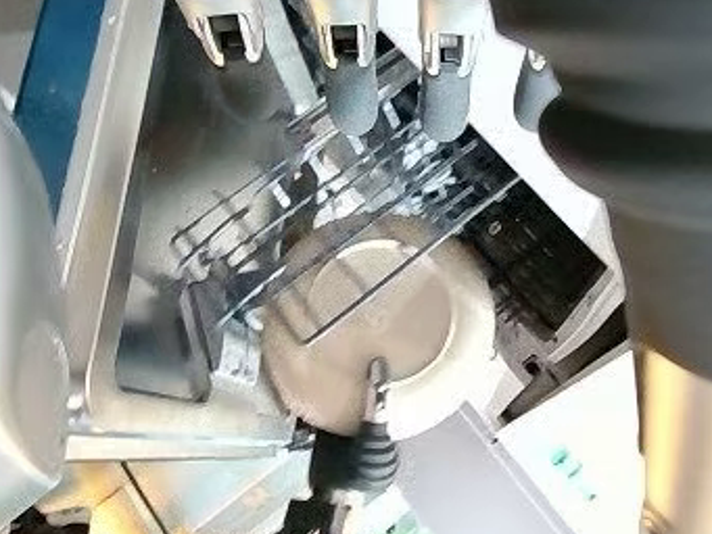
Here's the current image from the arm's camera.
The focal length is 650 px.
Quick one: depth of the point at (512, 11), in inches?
2.6in
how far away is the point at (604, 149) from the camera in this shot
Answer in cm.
6.4cm
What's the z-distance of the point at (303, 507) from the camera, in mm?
488mm
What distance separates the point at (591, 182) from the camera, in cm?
6.8cm
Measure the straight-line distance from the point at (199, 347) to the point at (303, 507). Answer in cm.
18.1cm
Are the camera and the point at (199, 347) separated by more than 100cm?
no
